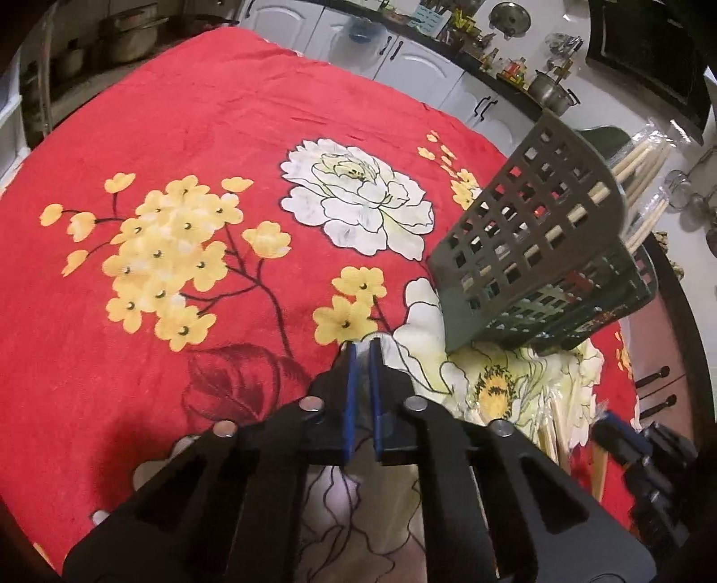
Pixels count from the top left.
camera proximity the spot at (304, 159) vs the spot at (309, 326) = The spot at (309, 326).
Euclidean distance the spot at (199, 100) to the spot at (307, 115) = 9.7 centimetres.
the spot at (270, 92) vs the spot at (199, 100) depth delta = 4.7 centimetres.
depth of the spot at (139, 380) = 7.3 centimetres.
